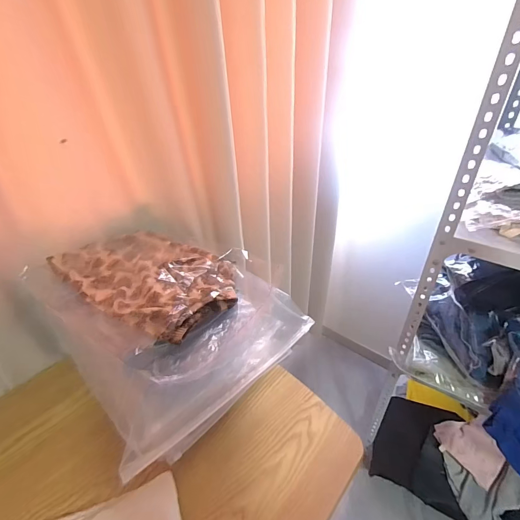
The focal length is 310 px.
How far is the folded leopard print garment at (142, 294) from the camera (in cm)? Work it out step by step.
Opposite edges: (47, 257), (189, 333)
Actual size ≈ 27.9 cm
Size in pixels = √((189 - 47)² + (333 - 257)²) = 161 px
Depth = focal length · actual size / size in pixels = 310 · 27.9 / 161 = 53.7 cm
